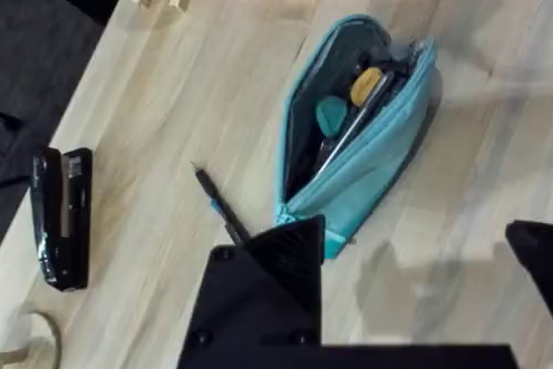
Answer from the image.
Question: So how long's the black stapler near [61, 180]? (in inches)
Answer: About 6.6 inches, I think.

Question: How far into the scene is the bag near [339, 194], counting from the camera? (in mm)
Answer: About 352 millimeters.

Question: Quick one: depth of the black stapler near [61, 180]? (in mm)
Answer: The camera is 503 millimeters from the black stapler near [61, 180].

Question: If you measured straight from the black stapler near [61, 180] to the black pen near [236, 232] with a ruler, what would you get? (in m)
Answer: Just about 0.246 meters.

